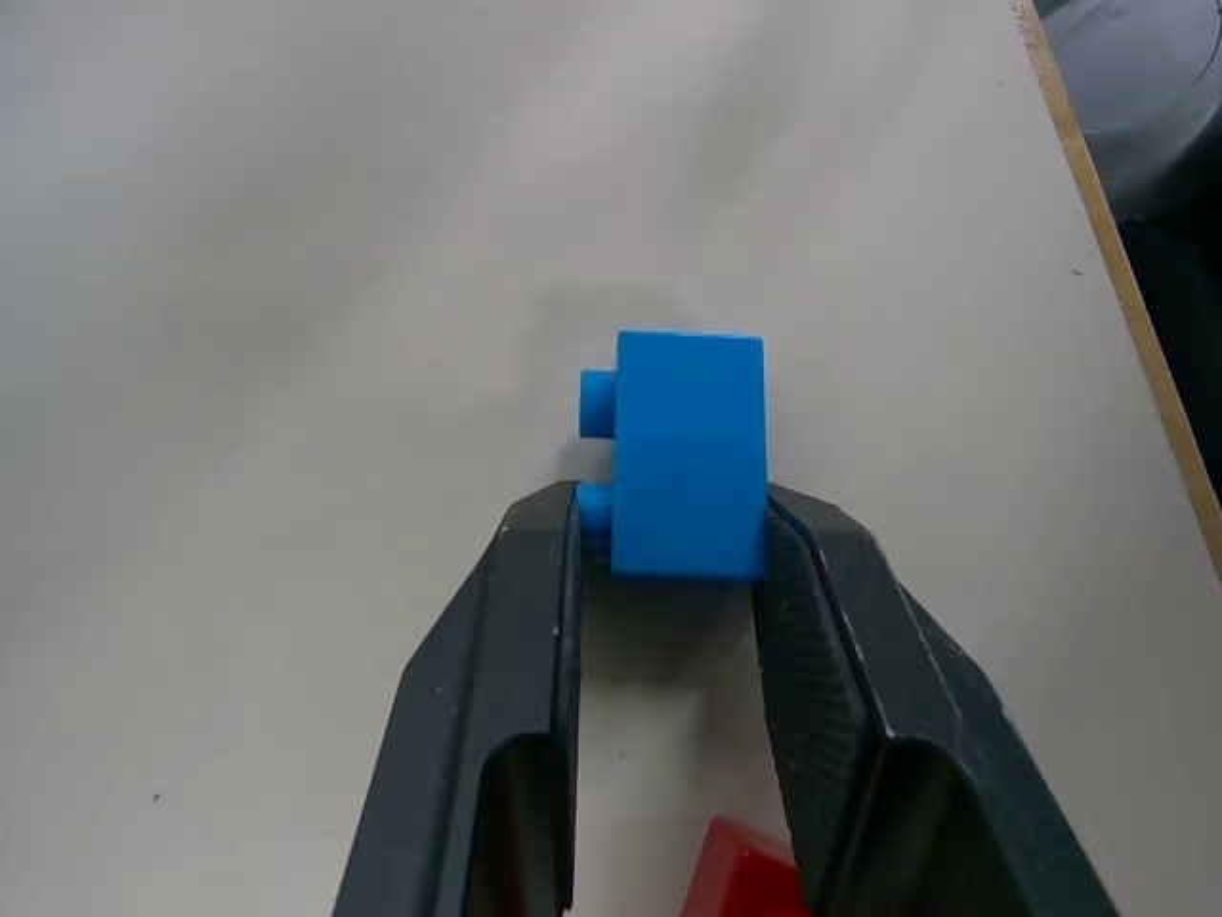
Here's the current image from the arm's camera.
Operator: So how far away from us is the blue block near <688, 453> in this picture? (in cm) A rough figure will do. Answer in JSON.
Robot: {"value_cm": 9}
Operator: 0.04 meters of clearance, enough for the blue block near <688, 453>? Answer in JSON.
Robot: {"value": true}
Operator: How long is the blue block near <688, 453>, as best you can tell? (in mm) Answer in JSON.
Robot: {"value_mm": 29}
